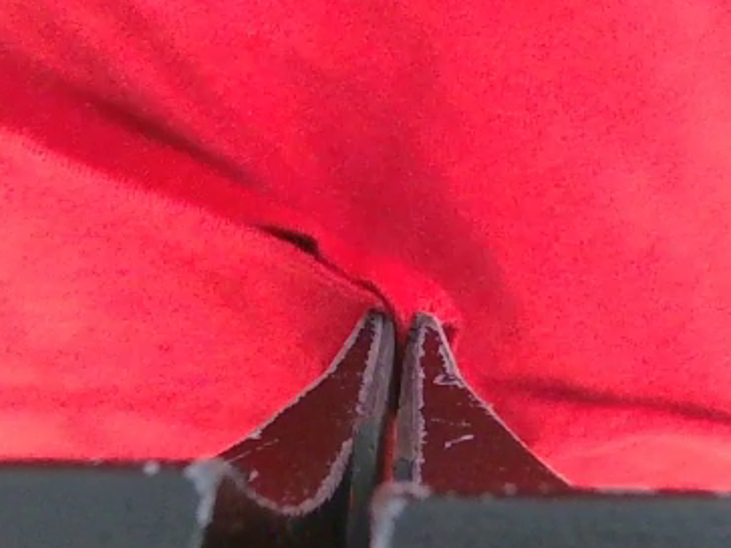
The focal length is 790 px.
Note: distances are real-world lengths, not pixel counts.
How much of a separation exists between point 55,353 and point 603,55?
0.445ft

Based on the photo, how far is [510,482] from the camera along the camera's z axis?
75 mm

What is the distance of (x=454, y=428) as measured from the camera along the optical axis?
0.090 metres

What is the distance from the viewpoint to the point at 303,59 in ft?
0.534

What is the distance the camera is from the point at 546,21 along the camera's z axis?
0.167 m

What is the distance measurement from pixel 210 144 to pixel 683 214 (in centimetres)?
11.7

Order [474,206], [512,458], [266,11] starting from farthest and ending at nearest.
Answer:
1. [474,206]
2. [266,11]
3. [512,458]

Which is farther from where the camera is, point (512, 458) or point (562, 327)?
point (562, 327)

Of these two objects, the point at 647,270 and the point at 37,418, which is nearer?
the point at 37,418

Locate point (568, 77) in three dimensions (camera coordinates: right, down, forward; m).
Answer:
(0.046, -0.044, 0.173)

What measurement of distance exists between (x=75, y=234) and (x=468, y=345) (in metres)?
0.095

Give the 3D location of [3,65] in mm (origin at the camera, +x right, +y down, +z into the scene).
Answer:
(-70, -41, 157)

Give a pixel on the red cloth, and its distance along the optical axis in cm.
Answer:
(643, 51), 17.3 cm

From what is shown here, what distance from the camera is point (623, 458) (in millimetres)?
224

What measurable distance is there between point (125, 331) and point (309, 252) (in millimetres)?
42

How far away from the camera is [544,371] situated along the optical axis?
0.206 m

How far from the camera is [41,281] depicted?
16.6 cm

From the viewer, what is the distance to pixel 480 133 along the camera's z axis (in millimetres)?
174
